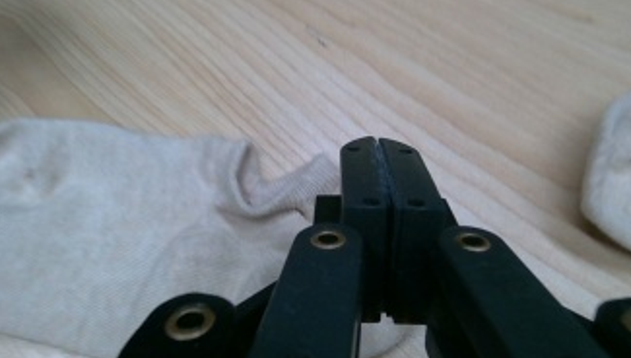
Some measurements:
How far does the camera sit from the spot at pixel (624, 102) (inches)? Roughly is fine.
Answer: I'd say 6 inches.
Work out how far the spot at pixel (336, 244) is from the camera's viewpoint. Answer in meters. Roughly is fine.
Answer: Roughly 0.07 meters.
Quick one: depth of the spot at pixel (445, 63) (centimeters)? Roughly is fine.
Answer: Approximately 20 centimeters.
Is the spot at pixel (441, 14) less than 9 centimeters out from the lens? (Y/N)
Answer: N
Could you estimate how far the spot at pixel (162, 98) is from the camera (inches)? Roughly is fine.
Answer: The depth is 7 inches.
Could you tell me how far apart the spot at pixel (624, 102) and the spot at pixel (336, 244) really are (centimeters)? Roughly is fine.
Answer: About 15 centimeters, straight-line.
